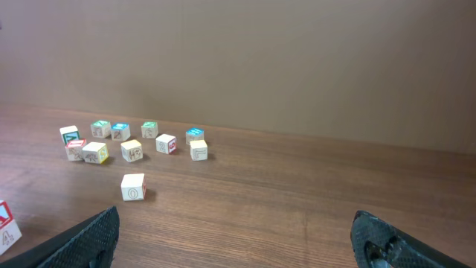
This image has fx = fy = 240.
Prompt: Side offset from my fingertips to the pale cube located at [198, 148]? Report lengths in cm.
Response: Left 7.5 cm.

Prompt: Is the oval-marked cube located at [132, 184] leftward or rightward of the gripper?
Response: Left.

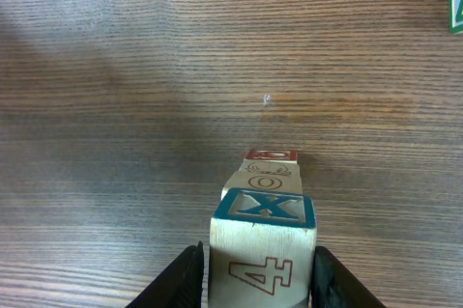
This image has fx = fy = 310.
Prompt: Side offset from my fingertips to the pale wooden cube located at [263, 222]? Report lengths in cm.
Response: Right 0.2 cm.

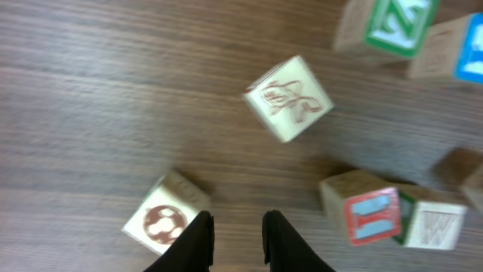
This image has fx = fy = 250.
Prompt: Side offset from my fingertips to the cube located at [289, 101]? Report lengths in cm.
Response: Right 2.3 cm.

